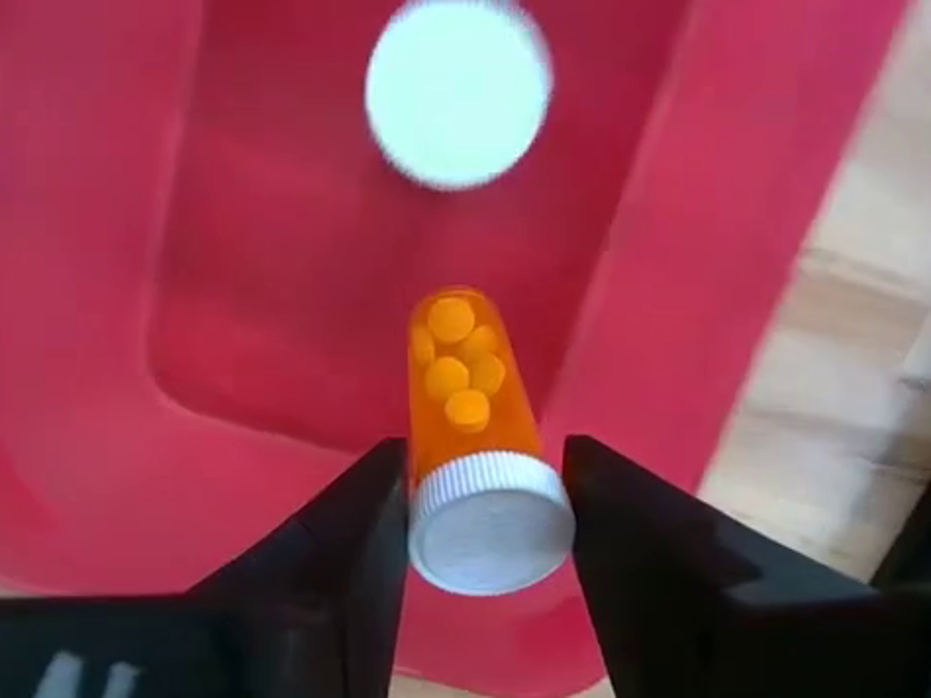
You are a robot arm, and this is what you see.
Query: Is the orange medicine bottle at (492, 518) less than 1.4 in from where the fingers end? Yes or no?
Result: yes
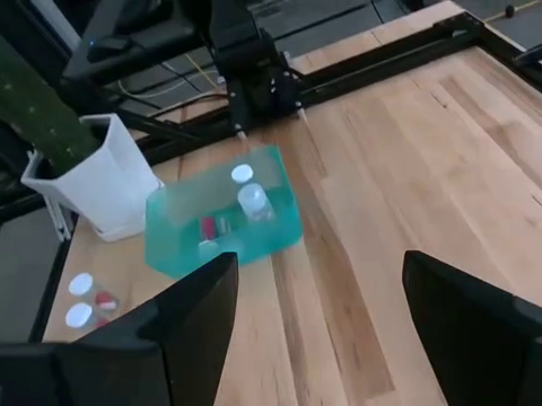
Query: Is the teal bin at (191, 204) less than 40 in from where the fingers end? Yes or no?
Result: yes
